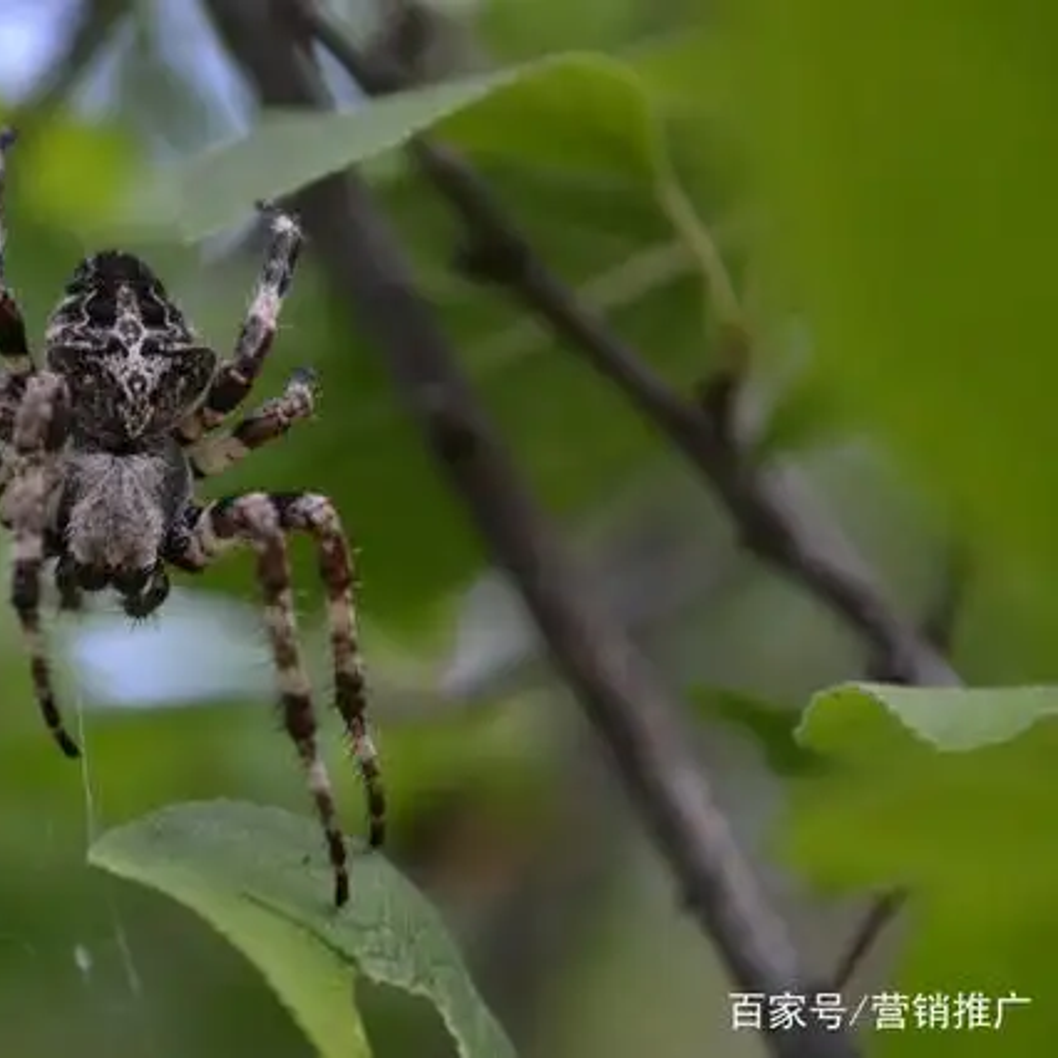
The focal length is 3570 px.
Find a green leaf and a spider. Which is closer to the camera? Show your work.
Green leaf: pixel (334, 142), depth ~ 21.2 cm
Spider: pixel (137, 480), depth ~ 27.1 cm
Depths: 21.2 < 27.1
Closer to the camera: green leaf
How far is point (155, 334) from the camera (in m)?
0.272
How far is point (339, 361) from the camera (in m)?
0.301
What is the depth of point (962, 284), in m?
0.142
